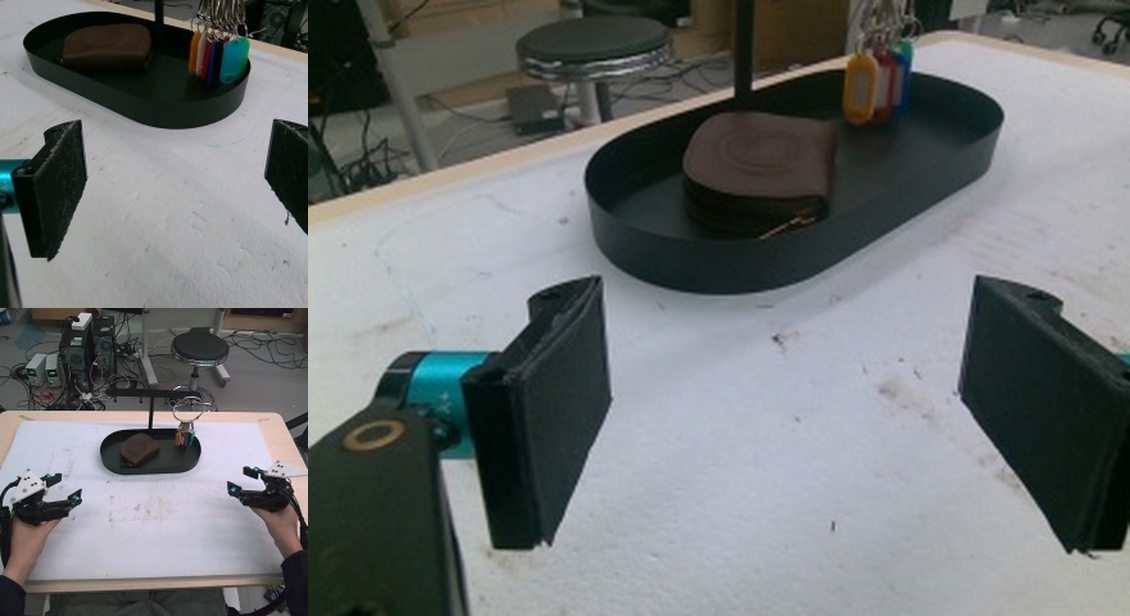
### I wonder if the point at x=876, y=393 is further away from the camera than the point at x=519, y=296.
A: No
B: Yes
A

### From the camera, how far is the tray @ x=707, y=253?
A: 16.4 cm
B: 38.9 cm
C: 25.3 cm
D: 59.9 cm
C

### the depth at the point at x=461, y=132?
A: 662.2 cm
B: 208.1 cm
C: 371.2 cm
B

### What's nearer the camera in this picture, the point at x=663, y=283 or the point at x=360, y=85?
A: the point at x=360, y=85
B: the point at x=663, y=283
B

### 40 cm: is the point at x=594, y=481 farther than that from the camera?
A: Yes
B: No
B

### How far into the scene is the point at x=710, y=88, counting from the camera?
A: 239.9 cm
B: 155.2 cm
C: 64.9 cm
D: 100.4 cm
A

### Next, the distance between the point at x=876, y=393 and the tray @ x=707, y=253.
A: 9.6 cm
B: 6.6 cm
A

